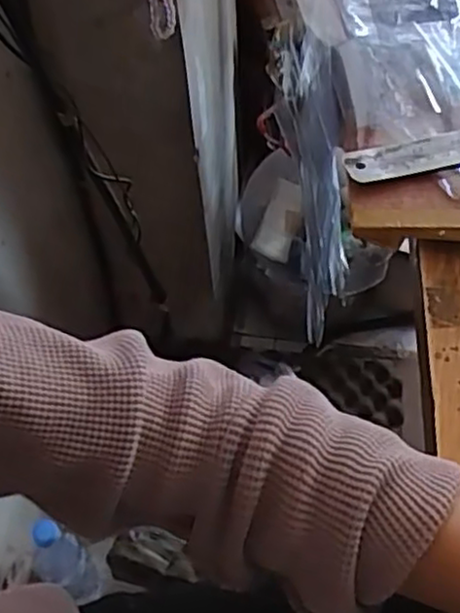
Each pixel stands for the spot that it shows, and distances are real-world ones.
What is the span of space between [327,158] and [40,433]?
27.4 centimetres

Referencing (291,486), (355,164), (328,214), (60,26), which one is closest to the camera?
(291,486)

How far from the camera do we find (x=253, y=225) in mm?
1295

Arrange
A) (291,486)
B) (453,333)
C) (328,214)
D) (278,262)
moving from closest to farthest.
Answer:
(291,486)
(453,333)
(328,214)
(278,262)

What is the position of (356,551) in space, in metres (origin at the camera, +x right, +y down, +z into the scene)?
(0.047, 0.090, 0.269)

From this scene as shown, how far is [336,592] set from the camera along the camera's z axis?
0.937 ft

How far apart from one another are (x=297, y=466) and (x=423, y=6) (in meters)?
0.399

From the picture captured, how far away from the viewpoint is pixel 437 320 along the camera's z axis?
14.90 inches

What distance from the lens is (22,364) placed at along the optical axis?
26.9 centimetres

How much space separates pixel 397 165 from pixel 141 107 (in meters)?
0.590

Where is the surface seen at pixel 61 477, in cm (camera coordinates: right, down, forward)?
(-6.3, 6.4, 27.8)

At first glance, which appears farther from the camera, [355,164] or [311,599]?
[355,164]

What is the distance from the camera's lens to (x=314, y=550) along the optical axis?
0.905ft

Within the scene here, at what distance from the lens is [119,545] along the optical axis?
1089 millimetres

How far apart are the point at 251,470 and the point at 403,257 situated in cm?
106.9

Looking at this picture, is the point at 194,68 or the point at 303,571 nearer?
the point at 303,571

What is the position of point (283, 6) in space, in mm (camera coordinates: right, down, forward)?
(103, -577, 1305)

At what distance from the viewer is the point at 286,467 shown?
28.2 centimetres

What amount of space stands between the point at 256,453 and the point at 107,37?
687 mm

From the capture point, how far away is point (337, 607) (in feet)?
0.953

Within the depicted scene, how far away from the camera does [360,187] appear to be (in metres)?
0.404

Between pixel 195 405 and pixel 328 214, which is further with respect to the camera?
pixel 328 214

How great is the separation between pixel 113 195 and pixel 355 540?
67.2 centimetres
